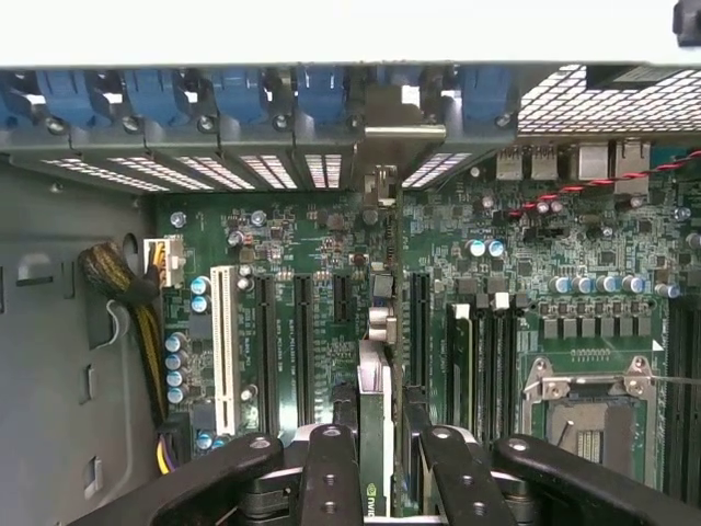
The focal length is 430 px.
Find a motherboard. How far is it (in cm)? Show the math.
Location: (539, 287)
Opposite edges: (164, 299), (669, 325)
Span in the image = √((669 − 164)² + (325 − 299)²) = 506 px
Actual span ≈ 27.5 cm
Distance = focal length × actual span ÷ span in the image = 430 × 27.5 ÷ 506 = 23.4 cm
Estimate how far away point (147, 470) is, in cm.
21.8
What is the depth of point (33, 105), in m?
0.112
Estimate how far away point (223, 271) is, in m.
0.213
